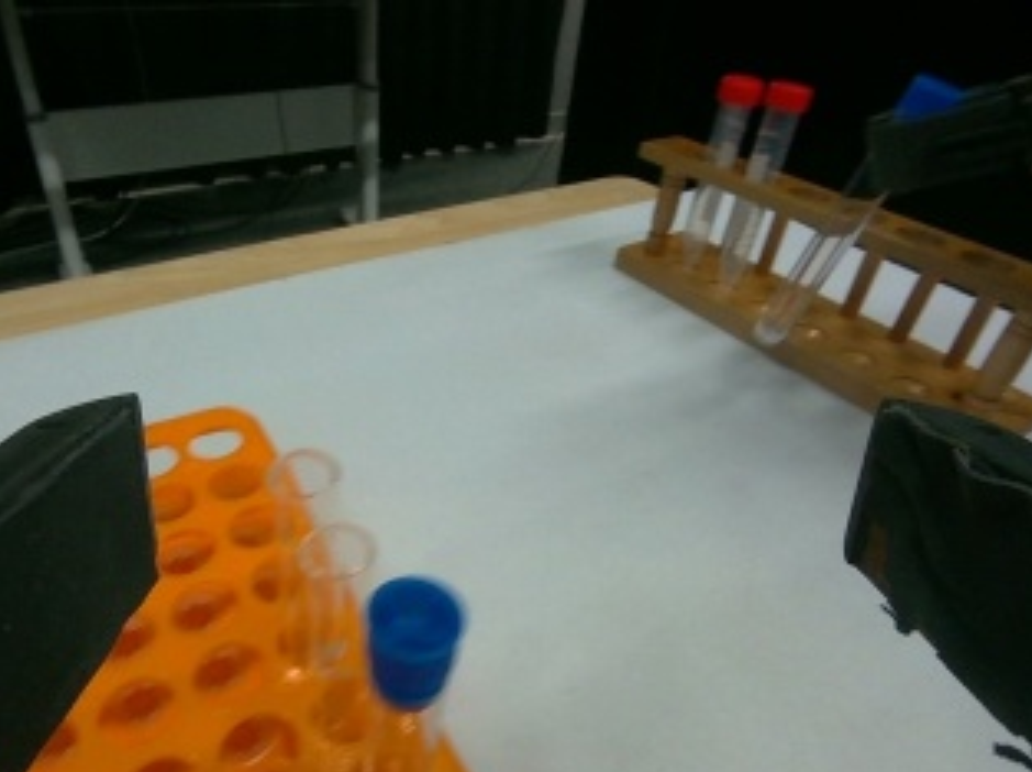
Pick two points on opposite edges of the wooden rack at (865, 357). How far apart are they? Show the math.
True size ≈ 9.0 cm
Opposite edges: (821, 382), (882, 211)
Size in pixels = √((882 - 821)² + (382 - 211)²) = 182 px
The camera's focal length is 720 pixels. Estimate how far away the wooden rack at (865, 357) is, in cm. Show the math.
Distance from the camera = focal length × true size / size in pixels = 720 × 9.0 / 182 = 35.6 cm
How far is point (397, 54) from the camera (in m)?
2.21
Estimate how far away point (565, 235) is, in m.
0.53
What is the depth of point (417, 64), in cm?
226.2
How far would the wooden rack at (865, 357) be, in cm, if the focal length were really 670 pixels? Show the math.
Distance from the camera = focal length × true size / size in pixels = 670 × 9.0 / 182 = 33.1 cm
